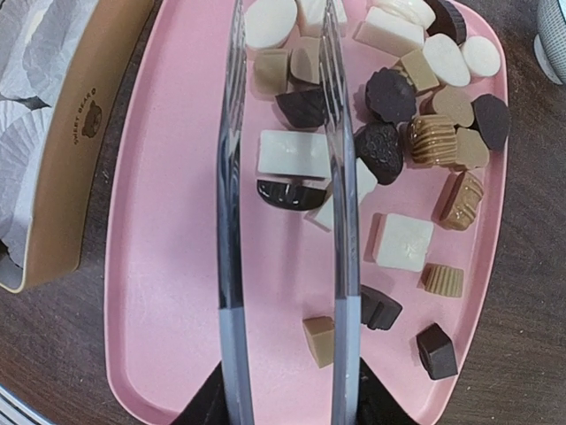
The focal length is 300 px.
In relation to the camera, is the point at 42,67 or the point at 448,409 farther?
the point at 448,409

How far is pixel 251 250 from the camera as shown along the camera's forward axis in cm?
15.6

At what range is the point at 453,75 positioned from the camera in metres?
0.14

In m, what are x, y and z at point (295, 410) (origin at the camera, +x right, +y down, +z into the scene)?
(0.005, 0.126, 0.161)

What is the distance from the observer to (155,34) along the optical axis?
0.448ft

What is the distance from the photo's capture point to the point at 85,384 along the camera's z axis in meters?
0.15

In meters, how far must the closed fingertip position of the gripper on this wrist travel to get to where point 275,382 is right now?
0.08

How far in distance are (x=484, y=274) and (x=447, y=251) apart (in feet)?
0.09

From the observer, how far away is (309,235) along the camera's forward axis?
0.516ft

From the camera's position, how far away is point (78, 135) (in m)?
0.12

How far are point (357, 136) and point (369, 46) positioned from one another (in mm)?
62

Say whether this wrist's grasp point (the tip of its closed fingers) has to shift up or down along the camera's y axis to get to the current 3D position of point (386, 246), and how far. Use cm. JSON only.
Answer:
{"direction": "up", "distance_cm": 3.7}

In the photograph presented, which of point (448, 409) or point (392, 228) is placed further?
point (448, 409)

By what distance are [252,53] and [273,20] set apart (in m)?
0.02

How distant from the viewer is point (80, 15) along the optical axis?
0.14m

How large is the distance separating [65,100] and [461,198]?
20.3 centimetres

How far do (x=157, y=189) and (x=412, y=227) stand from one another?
0.441 feet

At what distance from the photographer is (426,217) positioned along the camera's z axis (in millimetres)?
160

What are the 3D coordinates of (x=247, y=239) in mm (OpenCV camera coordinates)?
(-21, 15, 156)

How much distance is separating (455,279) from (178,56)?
0.20m

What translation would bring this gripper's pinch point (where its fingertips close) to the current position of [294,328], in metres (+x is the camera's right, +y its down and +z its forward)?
(0.002, 0.011, 0.067)

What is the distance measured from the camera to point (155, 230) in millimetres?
152

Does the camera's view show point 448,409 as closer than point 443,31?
No

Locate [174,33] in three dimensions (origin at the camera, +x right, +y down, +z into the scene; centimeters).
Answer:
(-6.6, -10.4, 14.7)

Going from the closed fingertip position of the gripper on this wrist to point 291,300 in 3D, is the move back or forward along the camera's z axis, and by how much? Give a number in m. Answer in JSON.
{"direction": "forward", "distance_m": 0.066}
